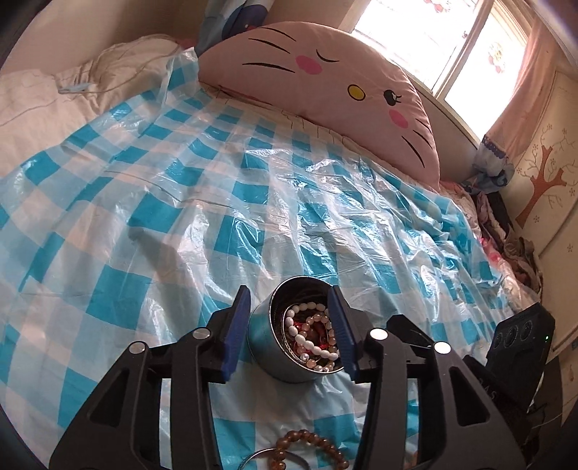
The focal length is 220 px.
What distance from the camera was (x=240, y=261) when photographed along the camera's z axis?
23.7 cm

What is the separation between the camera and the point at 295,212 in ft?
1.15

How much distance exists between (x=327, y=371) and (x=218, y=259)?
0.15 m

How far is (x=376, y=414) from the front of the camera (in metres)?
0.04

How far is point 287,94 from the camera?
2.193 feet

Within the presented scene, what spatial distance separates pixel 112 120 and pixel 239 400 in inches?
17.92

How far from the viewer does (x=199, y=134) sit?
0.42 metres

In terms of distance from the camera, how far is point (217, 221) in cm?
25.8

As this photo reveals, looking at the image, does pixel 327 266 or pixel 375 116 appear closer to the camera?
pixel 327 266

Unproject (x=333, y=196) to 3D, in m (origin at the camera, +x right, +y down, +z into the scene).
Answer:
(0.099, -0.084, 0.463)

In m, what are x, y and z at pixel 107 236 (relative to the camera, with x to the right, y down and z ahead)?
(-0.188, 0.001, 0.177)

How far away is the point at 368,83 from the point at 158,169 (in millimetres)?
768

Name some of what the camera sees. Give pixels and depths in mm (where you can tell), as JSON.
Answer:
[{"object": "round metal tin", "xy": [267, 336], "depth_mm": 161}, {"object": "silver bangle", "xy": [269, 457]}, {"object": "white bead bracelet", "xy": [302, 338]}, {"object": "pink cat-face pillow", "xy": [325, 83], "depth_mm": 642}, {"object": "checked sheet", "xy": [181, 217], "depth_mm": 239}, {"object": "brown bead bracelet", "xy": [311, 447]}]

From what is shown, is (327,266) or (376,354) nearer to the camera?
(376,354)

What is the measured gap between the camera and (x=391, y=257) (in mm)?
353

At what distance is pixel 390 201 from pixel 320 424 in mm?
585

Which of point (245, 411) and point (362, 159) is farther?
point (362, 159)

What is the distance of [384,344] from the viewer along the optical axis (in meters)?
0.07
